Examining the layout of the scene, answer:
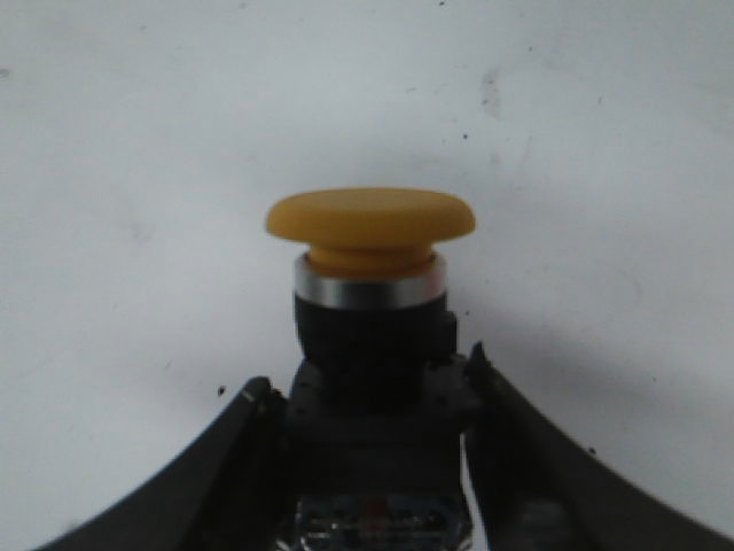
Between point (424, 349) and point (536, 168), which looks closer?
point (424, 349)

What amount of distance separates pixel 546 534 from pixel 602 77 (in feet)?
0.576

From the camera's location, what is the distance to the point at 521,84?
19.8 centimetres

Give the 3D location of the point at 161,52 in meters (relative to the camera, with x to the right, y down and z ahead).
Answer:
(-0.071, -0.074, 0.201)

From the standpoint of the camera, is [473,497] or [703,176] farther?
[703,176]

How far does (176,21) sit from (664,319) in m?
0.203

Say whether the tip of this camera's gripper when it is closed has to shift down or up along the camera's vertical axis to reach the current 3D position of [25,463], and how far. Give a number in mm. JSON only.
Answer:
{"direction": "down", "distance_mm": 45}

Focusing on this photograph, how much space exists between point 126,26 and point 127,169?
49 millimetres

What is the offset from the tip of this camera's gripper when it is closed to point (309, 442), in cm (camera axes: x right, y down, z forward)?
(-1.2, 0.0, -1.7)

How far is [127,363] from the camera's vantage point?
212mm

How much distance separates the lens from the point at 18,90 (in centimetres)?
20.4

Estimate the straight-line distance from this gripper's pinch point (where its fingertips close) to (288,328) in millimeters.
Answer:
98

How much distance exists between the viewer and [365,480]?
0.101m

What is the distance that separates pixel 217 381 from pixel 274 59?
119 millimetres

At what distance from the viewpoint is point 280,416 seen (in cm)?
9.7

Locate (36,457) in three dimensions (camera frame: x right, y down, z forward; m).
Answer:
(-0.125, 0.074, 0.217)

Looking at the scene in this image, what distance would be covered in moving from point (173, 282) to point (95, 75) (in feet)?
0.257

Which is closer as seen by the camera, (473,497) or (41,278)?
(473,497)

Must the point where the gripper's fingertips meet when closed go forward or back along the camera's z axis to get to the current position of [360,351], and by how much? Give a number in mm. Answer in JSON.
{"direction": "back", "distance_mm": 18}

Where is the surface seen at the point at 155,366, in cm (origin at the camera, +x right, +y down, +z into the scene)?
(-7.8, 3.9, 21.2)

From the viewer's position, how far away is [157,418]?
8.43 inches

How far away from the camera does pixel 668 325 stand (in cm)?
20.5

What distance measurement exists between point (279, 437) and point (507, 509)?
0.036 m

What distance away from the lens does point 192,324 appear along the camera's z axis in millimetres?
210

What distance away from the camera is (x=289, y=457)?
8.8 cm
